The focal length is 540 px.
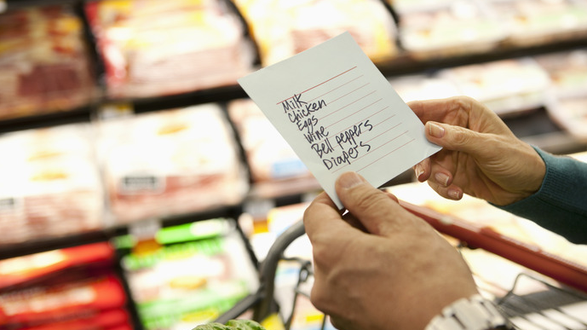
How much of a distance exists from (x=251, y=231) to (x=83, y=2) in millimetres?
1075

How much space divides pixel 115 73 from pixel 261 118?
0.60m

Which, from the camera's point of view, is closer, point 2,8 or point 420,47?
point 2,8

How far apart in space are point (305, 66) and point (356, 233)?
11.6 inches

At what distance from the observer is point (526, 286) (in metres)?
2.02

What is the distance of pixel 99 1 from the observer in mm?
2235

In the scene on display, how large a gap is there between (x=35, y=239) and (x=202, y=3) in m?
1.16

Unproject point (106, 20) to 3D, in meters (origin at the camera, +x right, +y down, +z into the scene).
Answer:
(-0.75, -0.58, 2.18)

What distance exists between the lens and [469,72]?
97.1 inches

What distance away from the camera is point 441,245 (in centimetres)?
72

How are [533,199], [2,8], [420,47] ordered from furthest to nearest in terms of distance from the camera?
[420,47]
[2,8]
[533,199]

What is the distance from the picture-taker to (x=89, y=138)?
7.09 ft

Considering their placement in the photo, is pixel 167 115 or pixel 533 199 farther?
pixel 167 115

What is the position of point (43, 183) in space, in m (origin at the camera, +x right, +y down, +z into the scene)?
(-0.93, 0.07, 2.02)

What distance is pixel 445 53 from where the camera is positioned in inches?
85.7

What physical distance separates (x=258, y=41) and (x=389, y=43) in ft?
1.76

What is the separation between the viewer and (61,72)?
2038mm

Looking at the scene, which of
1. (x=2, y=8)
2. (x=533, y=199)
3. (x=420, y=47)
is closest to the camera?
(x=533, y=199)

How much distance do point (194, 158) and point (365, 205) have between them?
1.42 meters

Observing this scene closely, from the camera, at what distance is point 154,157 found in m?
2.09

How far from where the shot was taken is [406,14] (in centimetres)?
234

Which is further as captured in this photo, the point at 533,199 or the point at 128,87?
the point at 128,87

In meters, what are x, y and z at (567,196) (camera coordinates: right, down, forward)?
(0.58, 0.07, 1.15)
